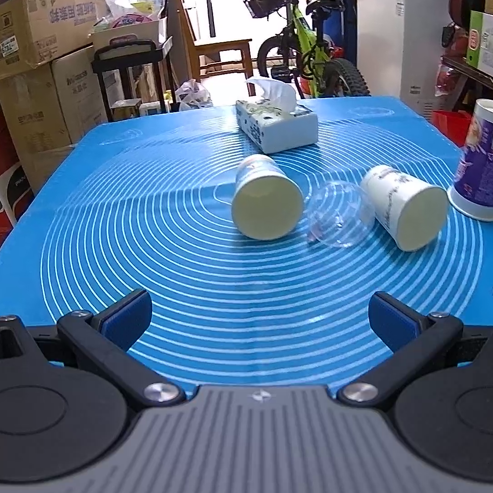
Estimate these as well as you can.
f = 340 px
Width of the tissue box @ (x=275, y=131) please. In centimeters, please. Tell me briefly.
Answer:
From the image, the width of the tissue box @ (x=275, y=131) is estimated at 6.4 centimeters.
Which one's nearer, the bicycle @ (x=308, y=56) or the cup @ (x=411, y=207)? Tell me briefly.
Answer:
Between the bicycle @ (x=308, y=56) and the cup @ (x=411, y=207), the lens is nearest to the cup.
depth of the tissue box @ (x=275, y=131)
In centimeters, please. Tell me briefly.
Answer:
The estimated depth of the tissue box @ (x=275, y=131) from the camera is 47.1 centimeters.
